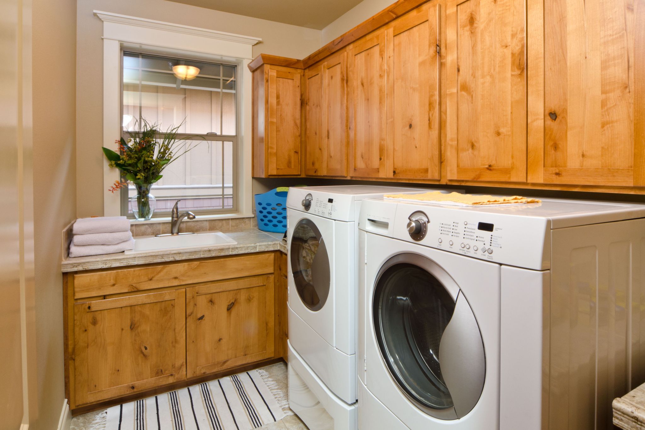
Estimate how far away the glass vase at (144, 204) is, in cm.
276.0
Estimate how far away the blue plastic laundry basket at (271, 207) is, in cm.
294.1
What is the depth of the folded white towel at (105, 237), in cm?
213.9
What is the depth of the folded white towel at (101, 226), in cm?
216.8
